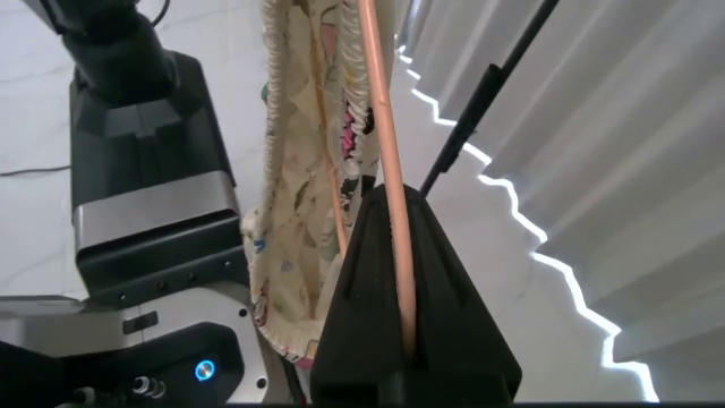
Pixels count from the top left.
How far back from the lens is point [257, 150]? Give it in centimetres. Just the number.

140.8

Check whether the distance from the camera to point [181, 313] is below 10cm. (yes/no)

no

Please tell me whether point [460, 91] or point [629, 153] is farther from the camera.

point [460, 91]

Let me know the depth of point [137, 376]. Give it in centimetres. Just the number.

30.1

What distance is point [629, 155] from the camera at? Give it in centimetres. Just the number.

108.0

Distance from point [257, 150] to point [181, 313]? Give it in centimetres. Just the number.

115.3

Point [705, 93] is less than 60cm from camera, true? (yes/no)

no

